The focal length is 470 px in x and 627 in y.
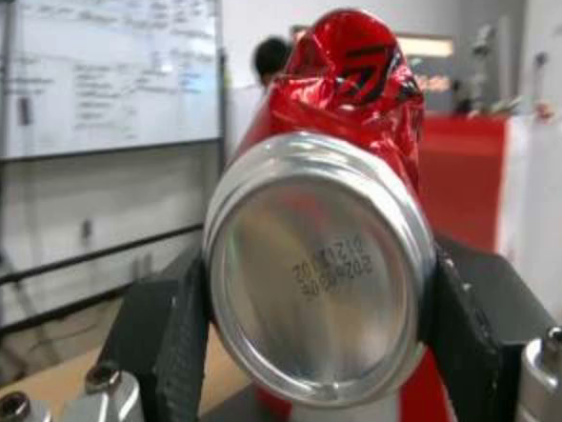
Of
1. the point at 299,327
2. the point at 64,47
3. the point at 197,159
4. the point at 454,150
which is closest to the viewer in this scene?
the point at 299,327

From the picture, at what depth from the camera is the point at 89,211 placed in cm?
260.7

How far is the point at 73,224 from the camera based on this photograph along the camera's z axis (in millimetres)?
2550

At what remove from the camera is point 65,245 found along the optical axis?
2523 millimetres

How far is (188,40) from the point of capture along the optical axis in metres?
2.862

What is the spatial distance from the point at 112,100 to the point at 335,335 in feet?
8.601

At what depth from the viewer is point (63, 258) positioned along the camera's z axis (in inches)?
98.97

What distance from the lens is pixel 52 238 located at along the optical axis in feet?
8.097

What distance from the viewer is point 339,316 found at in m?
0.105

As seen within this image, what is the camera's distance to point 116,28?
2485 millimetres

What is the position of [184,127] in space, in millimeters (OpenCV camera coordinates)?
(-601, -382, 2887)

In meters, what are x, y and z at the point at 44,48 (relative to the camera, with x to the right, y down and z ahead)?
(-1.144, -0.587, 2.239)

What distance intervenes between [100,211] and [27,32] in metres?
0.802

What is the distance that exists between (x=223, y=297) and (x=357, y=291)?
0.100 ft

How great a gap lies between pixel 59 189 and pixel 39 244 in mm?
241

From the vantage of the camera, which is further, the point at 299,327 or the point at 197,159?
the point at 197,159

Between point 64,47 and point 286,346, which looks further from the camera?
point 64,47

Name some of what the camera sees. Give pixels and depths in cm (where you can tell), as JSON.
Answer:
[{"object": "can", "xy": [331, 264], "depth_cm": 10.3}, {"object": "takeout bag", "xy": [537, 188]}]
